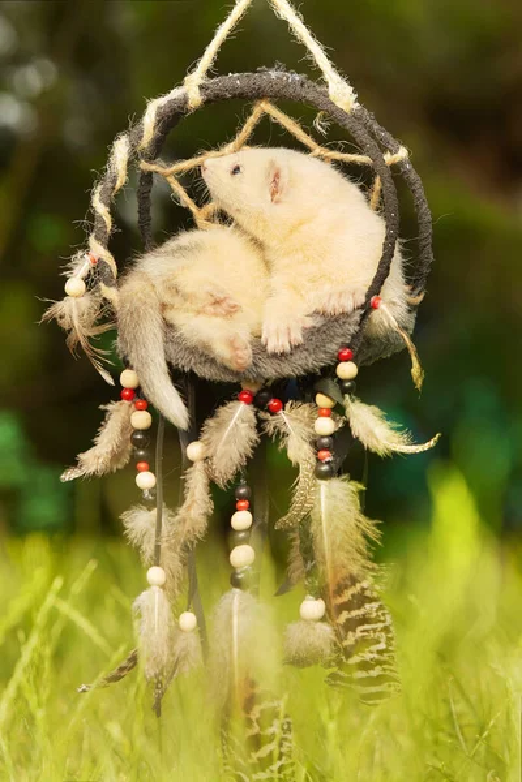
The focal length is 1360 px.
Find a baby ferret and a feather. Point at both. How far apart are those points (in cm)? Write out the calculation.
Baby ferret: pixel (304, 237), depth ≈ 75.5 cm
Feather: pixel (82, 326), depth ≈ 74.9 cm
Difference across the image ≈ 13.2 cm
Depth difference = 75.5 − 74.9 = 0.6 cm
Straight-line distance = √(difference across the image² + depth difference²) = √(13.2² + 0.6²) = 13.2 cm
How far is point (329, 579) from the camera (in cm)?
72.3
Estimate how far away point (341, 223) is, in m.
0.750
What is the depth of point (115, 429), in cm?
76.1
